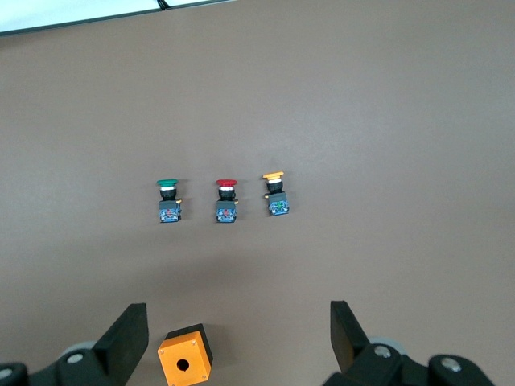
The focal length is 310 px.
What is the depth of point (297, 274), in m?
0.597
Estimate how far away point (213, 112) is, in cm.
58.4
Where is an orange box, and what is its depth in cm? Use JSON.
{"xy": [184, 357], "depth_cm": 53.9}
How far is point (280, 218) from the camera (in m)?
0.593
